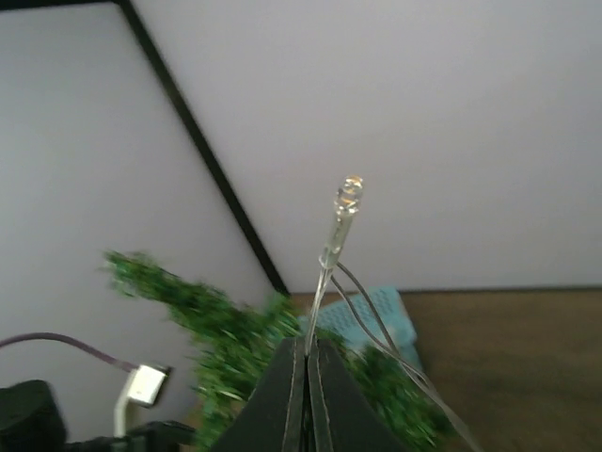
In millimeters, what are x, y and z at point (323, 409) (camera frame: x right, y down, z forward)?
(4, 31, 62)

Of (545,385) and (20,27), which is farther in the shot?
(20,27)

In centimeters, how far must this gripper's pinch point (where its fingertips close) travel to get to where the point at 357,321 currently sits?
76.5

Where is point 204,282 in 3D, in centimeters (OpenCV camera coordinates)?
(-26.2, 15.5, 101.6)

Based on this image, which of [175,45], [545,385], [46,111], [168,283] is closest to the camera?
[168,283]

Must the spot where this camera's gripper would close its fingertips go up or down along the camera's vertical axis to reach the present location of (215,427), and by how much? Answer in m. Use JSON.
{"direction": "down", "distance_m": 0.110}

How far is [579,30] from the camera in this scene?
1.697 feet

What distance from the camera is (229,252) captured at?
1.094 metres

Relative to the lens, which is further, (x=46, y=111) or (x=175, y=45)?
(x=175, y=45)

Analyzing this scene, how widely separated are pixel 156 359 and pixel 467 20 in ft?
3.104

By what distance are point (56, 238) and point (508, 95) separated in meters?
0.904

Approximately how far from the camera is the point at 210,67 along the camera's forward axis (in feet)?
2.985

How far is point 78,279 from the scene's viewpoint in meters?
0.783

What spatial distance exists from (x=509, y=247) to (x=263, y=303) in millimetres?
715

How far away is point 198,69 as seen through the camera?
934 mm

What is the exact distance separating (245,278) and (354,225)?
0.398 metres

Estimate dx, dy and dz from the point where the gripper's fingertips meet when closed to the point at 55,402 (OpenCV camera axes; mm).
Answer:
(-226, 127, 238)

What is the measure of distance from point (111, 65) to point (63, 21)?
4.91 inches

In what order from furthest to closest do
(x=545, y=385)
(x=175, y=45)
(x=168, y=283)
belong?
(x=175, y=45), (x=545, y=385), (x=168, y=283)

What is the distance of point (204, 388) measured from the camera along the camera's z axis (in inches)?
10.58

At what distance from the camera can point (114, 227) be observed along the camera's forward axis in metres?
0.854

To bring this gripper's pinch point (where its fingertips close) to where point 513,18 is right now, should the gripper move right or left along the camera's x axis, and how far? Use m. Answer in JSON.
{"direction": "right", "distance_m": 0.321}

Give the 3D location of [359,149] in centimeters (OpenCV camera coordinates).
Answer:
(13.2, -16.8, 80.3)

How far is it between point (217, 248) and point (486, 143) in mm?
735

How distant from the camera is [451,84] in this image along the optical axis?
25.20 inches

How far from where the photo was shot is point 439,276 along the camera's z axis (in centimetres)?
86.3

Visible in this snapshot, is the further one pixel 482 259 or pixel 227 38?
pixel 227 38
